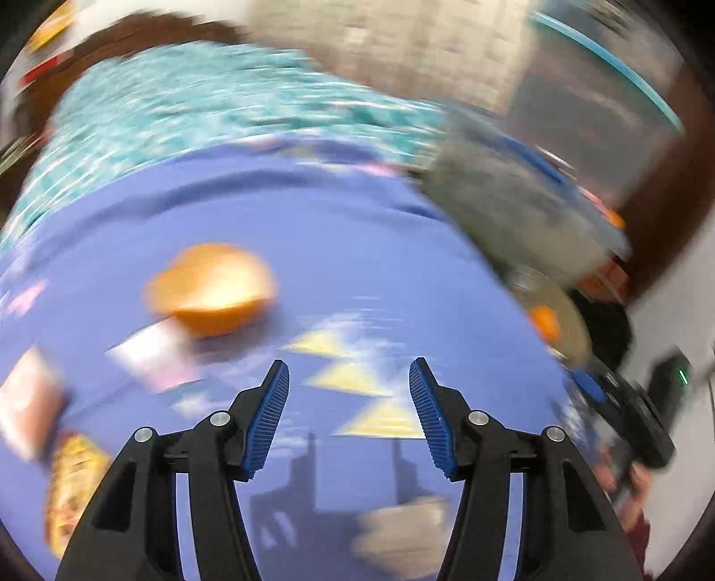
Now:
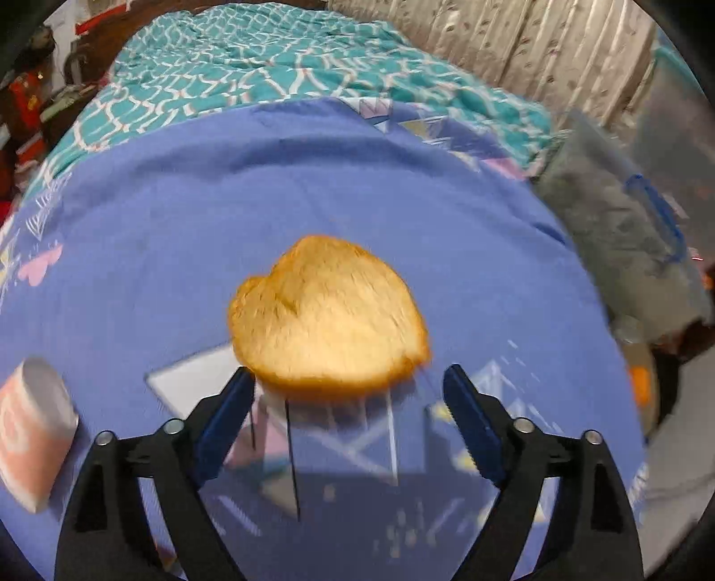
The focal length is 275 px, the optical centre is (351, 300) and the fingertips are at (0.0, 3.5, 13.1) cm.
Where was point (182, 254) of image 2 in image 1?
[123, 273]
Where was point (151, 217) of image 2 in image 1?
[100, 253]
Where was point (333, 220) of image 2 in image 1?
[227, 234]
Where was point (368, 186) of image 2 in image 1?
[256, 206]
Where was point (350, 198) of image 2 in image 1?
[241, 217]
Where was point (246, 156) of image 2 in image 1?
[164, 200]
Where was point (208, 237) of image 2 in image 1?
[140, 260]
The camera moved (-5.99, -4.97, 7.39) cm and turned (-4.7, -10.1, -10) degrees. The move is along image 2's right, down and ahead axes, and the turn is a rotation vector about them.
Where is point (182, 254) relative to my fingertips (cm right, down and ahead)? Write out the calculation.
In image 1: (123, 273)
Lens distortion: too large to triangulate
Depth by eye ≈ 17.1 cm
Right of the camera ≈ -12.3 cm
Down from the camera ≈ -3.4 cm
From the fingertips = (right, down, depth) - fingertips = (-12.3, -3.4, 17.1) - (0.0, 3.5, 13.1) = (-12.3, -6.9, 4.0) cm
Between the fingers? no
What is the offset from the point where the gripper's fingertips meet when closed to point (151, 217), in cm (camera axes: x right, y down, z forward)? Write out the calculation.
In image 1: (100, 253)
Lens distortion: too large to triangulate
Depth by eye ≈ 18.0 cm
Right of the camera ≈ -17.0 cm
Down from the camera ≈ -7.0 cm
From the fingertips = (right, down, depth) - fingertips = (-17.0, -7.0, 18.0) - (0.0, 3.5, 13.1) = (-17.0, -10.5, 4.9) cm
Between the fingers? no
